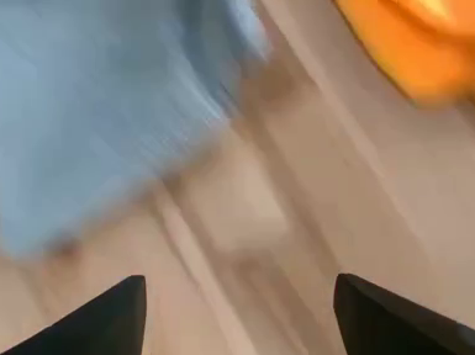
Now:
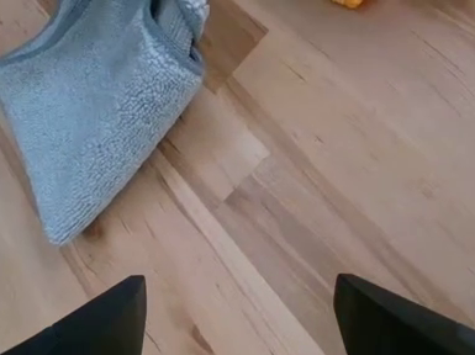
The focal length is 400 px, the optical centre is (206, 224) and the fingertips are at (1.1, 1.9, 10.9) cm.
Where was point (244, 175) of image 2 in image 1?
[261, 246]
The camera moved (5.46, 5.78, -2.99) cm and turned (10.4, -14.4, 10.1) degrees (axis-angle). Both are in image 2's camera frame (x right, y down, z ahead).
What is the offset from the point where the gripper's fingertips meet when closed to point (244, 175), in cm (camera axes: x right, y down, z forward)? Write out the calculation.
In image 1: (261, 246)
Lens distortion: small
Corrected for the turn = (261, 246) rotated by (-10.4, 14.4, -10.1) degrees = (382, 304)
Parallax in x = 382 - 244 = 138 px
Pixels from centre = 382 - 206 = 176 px
Depth = (focal length * move right - pixels from centre * move ahead) / parallax = (400 * 5.46 - 176 * (-2.99)) / 138 = (2184 - (-526.24)) / 138 = 2710.24 / 138 = 19.6 cm
Right of the camera = (x - centre x) * depth / focal length = (244 - 206) * 19.6 / 400 = 1.9 cm
Down from the camera = (y - centre y) * depth / focal length = (175 - 224) * 19.6 / 400 = -2.4 cm
Offset = (right, down, depth) - fingertips = (1.9, -2.4, 19.6) - (1.1, 1.9, 10.9) = (0.8, -4.3, 8.7) cm
Between the fingers? no
